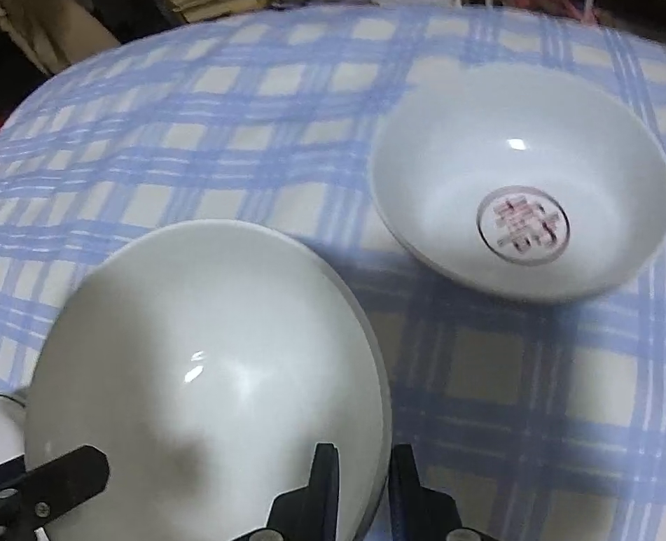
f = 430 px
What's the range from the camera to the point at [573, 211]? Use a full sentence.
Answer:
From the lens, the point at [573, 211] is about 6.7 in away.
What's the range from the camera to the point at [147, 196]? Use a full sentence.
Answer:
From the lens, the point at [147, 196] is about 9.8 in away.
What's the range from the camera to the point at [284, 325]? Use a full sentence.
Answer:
From the lens, the point at [284, 325] is about 5.8 in away.
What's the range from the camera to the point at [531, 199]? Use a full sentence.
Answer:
From the lens, the point at [531, 199] is about 7.1 in away.
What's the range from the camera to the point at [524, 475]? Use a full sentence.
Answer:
From the lens, the point at [524, 475] is about 5.4 in away.
